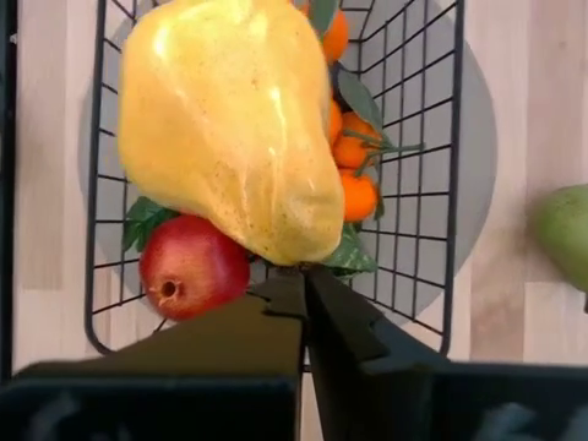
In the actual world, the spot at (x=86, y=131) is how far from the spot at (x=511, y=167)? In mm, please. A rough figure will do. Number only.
393

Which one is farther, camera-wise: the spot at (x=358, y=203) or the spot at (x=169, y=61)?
spot at (x=358, y=203)

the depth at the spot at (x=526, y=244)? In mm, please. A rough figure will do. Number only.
376

